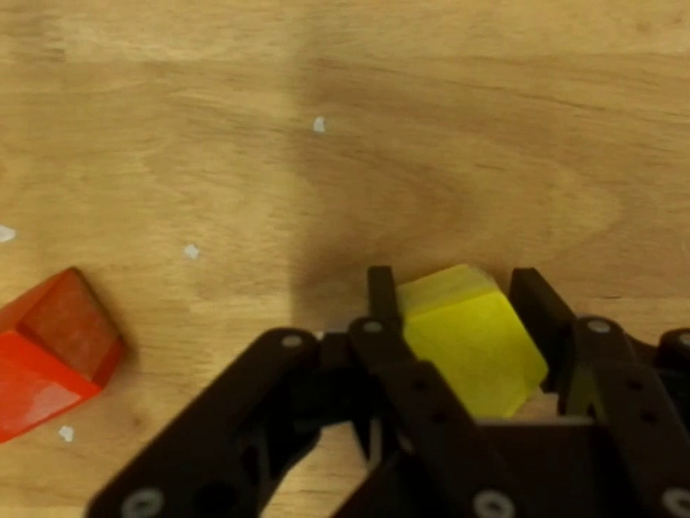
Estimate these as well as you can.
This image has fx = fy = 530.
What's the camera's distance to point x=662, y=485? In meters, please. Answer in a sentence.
I'd say 0.069 m.
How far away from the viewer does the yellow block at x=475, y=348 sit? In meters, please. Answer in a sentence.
I'd estimate 0.135 m.
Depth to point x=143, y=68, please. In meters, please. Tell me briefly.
0.162 m or so.
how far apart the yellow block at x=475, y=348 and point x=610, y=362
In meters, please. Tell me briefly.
About 0.038 m.
